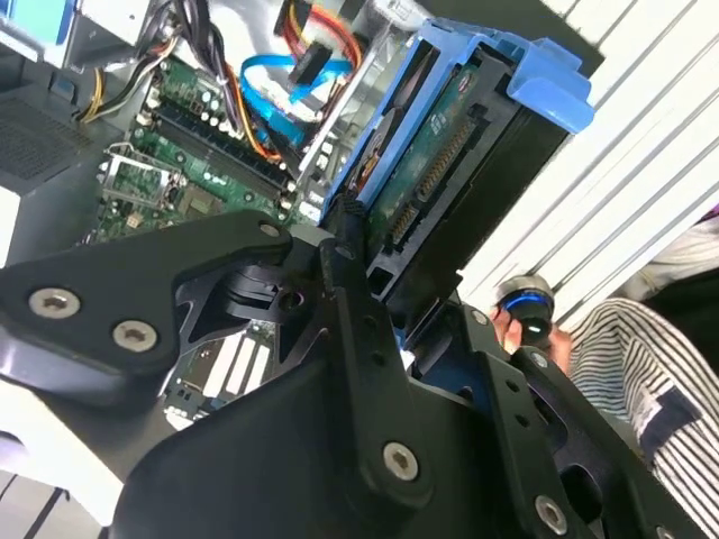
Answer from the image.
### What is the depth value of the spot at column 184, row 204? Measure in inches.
18 in

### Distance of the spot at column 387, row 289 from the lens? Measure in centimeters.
13 cm

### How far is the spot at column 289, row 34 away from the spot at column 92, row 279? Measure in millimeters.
219 mm

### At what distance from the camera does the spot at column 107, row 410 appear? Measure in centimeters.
6 cm

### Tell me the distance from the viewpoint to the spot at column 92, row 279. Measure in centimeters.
7 cm

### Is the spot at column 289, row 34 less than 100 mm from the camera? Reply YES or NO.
NO

